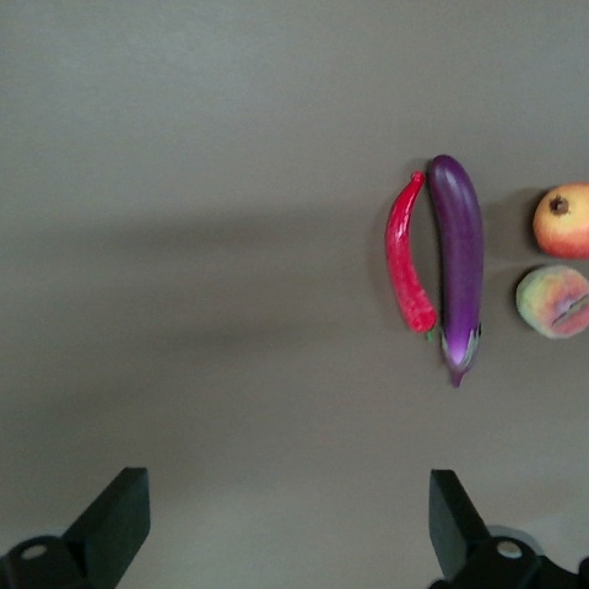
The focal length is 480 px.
Which side edge of the image is the red chili pepper near x=419, y=312 not close to, right or left? left
If the camera image were accidentally flipped horizontally once, which side of the gripper would the eggplant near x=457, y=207 be on, left or right? left
If the camera swivels sideways, in which direction, right or left, does the eggplant get centred before it is lost? right
